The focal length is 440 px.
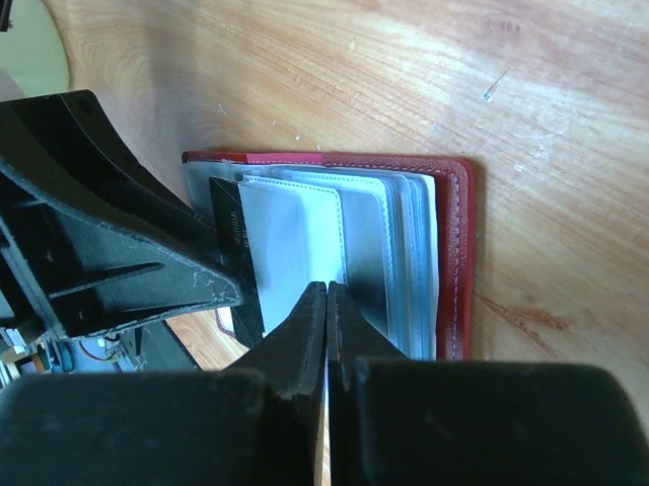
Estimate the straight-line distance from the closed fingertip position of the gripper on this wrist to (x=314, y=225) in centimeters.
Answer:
2.3

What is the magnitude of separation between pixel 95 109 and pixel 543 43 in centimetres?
19.2

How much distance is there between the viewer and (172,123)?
0.236 metres

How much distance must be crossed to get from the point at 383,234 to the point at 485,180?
1.28 inches

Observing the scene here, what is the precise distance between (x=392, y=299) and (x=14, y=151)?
0.147 m

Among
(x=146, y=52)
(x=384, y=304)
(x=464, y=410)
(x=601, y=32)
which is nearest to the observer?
(x=464, y=410)

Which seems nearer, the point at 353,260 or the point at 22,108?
the point at 353,260

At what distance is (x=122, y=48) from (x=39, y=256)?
14.9cm

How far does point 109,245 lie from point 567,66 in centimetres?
17.2

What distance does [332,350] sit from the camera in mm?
89

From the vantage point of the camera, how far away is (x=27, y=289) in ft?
0.563

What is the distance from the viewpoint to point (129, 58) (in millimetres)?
254

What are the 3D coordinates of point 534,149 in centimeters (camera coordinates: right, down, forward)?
(5.0, -2.2, 10.3)

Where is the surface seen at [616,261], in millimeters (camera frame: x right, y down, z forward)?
(66, 4, 97)

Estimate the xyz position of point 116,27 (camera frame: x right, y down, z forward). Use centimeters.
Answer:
(-12.2, -12.7, 25.4)

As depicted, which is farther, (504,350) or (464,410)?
(504,350)

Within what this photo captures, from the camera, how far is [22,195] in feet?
0.548

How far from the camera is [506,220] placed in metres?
0.113

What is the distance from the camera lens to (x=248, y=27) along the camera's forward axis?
166 mm

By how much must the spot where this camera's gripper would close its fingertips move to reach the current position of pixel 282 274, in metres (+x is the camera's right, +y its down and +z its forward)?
(-0.012, -0.004, 0.025)

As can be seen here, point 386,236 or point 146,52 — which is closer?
point 386,236

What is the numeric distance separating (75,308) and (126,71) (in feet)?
0.511

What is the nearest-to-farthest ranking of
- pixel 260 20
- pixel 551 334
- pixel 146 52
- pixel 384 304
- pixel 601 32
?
1. pixel 601 32
2. pixel 551 334
3. pixel 384 304
4. pixel 260 20
5. pixel 146 52

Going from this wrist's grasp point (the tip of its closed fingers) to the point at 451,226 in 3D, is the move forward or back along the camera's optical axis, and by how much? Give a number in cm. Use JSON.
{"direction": "back", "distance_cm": 2.8}

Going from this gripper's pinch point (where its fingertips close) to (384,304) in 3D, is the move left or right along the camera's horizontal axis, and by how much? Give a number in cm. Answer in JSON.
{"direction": "right", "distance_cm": 2.4}

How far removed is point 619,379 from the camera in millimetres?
104

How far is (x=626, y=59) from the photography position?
8.5 cm
